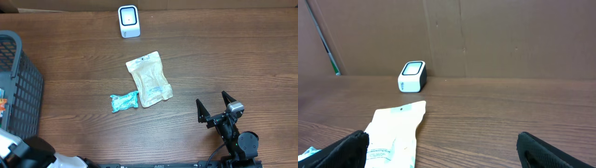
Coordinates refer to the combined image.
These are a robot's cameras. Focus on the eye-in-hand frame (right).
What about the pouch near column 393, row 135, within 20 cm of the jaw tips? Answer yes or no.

no

